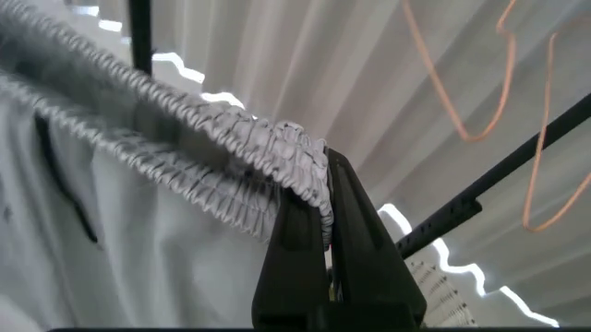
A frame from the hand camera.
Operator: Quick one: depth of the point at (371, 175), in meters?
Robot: 1.323 m.
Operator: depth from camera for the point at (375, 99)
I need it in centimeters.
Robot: 113.7 cm.
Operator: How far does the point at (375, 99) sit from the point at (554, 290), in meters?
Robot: 1.083 m.
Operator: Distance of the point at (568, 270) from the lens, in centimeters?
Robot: 112.6 cm.
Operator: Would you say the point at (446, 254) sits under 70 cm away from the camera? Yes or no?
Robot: No.
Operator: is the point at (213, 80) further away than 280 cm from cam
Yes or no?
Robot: No.
